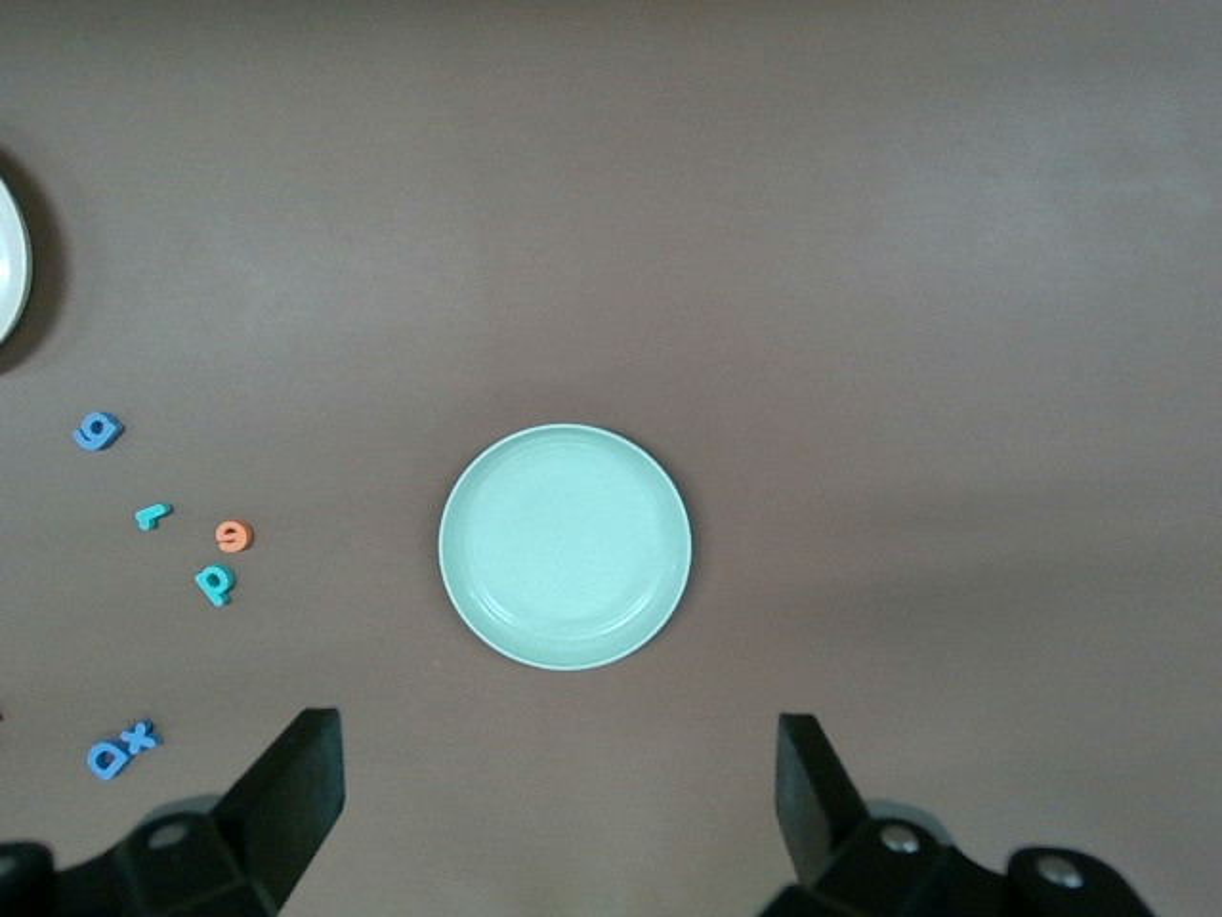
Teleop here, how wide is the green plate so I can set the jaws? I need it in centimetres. 19.7 centimetres
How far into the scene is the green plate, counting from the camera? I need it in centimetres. 59.8 centimetres
